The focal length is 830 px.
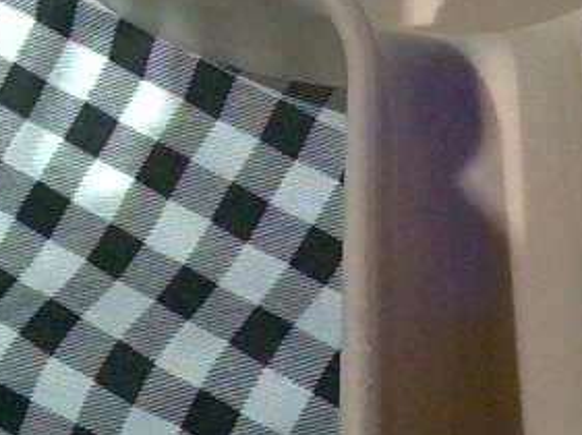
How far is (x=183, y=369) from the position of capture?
0.170 m

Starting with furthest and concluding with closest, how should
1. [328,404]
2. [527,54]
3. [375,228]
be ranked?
[328,404], [527,54], [375,228]

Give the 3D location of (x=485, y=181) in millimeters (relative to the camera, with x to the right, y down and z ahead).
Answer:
(24, -4, 100)

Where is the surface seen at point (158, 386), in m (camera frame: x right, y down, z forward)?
(-0.027, 0.034, 0.170)

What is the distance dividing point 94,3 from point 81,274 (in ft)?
0.198

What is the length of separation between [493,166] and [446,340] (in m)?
0.023

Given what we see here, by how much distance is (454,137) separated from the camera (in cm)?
10.2

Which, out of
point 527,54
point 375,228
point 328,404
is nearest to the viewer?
point 375,228

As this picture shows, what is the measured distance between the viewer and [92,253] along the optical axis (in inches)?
7.20

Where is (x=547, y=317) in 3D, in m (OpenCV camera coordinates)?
(0.028, 0.011, 0.088)

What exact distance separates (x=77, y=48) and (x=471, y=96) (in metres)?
0.116

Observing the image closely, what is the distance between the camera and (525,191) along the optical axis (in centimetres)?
9.7

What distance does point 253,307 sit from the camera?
0.557ft

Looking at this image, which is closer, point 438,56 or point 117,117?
point 438,56

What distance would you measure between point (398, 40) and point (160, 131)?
0.297 feet

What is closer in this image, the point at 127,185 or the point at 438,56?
the point at 438,56

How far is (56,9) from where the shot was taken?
197mm

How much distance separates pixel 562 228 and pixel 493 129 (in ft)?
0.061

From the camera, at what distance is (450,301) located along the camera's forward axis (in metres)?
0.094

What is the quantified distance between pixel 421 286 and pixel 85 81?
0.398ft

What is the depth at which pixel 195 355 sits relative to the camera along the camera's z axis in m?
0.170

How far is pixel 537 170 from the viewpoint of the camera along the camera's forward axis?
96 millimetres

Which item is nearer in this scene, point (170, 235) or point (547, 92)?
point (547, 92)
